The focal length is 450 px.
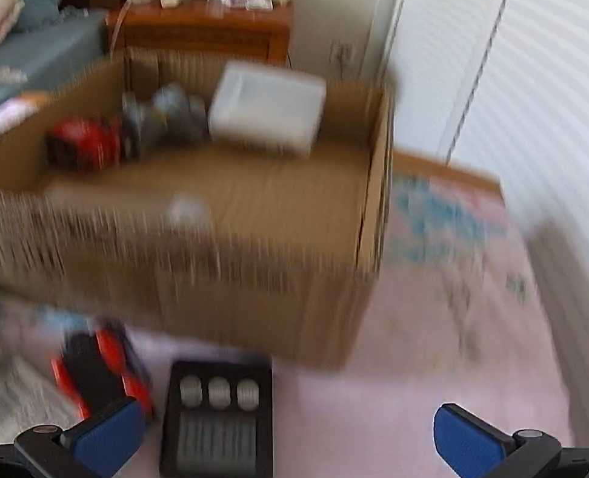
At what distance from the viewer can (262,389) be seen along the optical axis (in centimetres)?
21.4

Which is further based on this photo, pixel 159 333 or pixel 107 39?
pixel 107 39

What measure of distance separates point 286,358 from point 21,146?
23.8 centimetres

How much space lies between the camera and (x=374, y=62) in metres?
1.477

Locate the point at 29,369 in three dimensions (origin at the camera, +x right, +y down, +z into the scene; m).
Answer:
(-0.138, 0.064, 0.199)

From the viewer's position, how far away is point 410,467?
0.640 feet

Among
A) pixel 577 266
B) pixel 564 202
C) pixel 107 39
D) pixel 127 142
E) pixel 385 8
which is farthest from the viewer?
pixel 385 8

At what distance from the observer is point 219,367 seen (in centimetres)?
22.1

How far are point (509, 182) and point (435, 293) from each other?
0.372 meters

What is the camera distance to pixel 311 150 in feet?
1.280

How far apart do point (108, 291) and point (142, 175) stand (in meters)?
0.134

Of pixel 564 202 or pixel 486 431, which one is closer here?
pixel 486 431

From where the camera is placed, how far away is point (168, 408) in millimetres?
199

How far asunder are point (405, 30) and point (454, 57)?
45.9cm

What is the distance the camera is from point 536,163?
0.514 metres

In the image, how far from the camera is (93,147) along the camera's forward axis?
0.993 ft

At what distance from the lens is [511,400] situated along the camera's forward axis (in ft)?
0.751

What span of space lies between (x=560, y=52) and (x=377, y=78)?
1092 millimetres

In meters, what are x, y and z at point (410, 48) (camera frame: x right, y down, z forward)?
(0.322, -0.544, 1.168)

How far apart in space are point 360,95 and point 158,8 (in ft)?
3.094

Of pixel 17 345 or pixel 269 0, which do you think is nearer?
pixel 17 345

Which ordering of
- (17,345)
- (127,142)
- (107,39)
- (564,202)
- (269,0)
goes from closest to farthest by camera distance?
1. (17,345)
2. (127,142)
3. (564,202)
4. (107,39)
5. (269,0)

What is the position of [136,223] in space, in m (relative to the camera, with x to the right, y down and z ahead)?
(-0.068, -0.008, 0.187)
